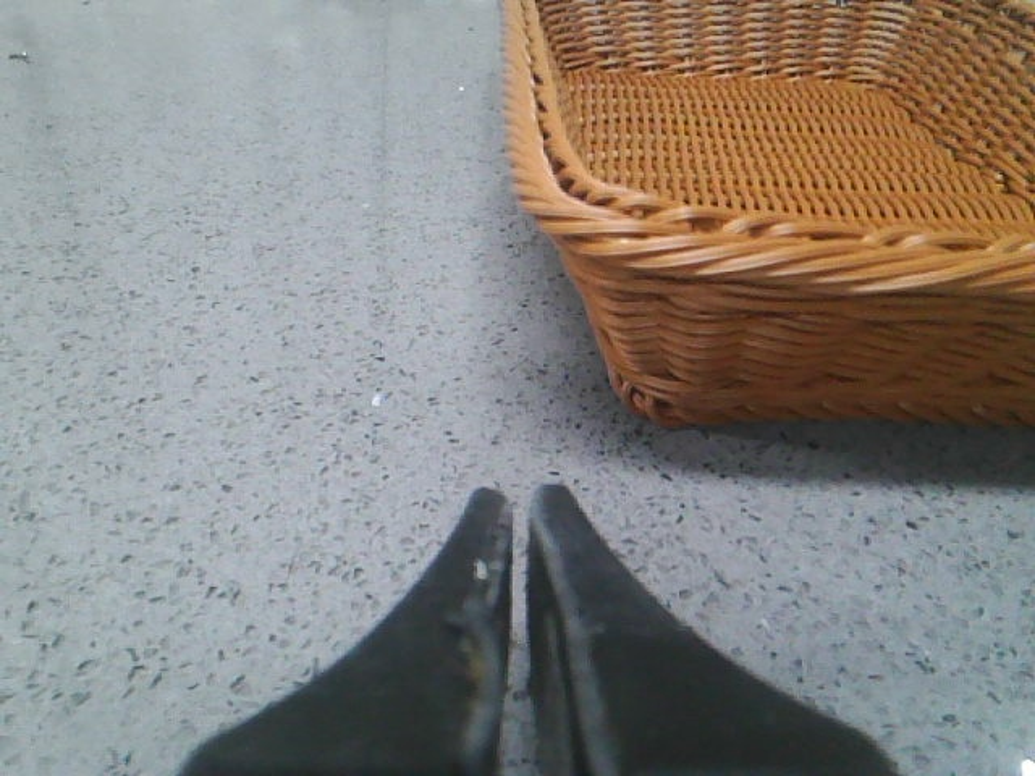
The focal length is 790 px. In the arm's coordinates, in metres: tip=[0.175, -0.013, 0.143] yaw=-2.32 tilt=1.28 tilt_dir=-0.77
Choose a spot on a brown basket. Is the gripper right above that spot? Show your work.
Brown basket: at (781, 193)
Going straight down, the gripper lands at: (491, 723)
Gap right in the image ≈ 0.109 m
Gap up in the image ≈ 0.215 m
Image right, in the arm's axes = (cos(yaw), sin(yaw)) = (cos(-2.32), sin(-2.32)) = (-0.681, -0.732)
Image up, in the arm's axes = (-sin(yaw), cos(yaw)) = (0.732, -0.681)
Move = gap right × image right + gap up × image up = 0.109 × (-0.681, -0.732) + 0.215 × (0.732, -0.681) = (0.083, -0.226) m
Target = tip + move = (0.175, -0.013) + (0.083, -0.226) = (0.258, -0.239) m
Distance to move = √(0.083² + (-0.226)²) = 0.241 m
Lined up (within 0.02 m)? 0.241 ≥ 0.02, so no
